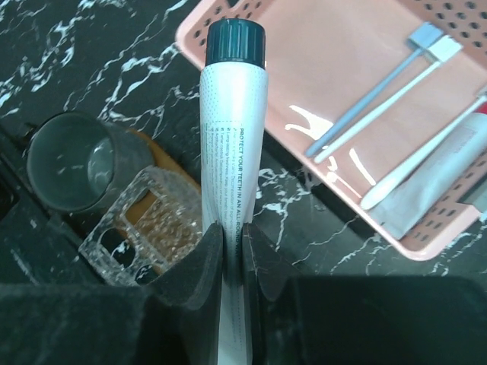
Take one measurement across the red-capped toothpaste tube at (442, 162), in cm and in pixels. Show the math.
True span ≈ 3.1 cm
Edges: (432, 152), (457, 177)
Span in the image = sqrt((457 - 432)^2 + (177 - 152)^2) = 35 px
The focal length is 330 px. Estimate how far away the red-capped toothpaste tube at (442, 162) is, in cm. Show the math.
Depth = focal length * true span / span in the image = 330 * 3.1 / 35 = 29.2 cm
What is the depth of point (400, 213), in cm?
31.3
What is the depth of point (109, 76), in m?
0.409
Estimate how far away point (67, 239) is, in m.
0.413
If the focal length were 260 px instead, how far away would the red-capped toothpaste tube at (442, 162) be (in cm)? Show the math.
Depth = focal length * true span / span in the image = 260 * 3.1 / 35 = 23.0 cm
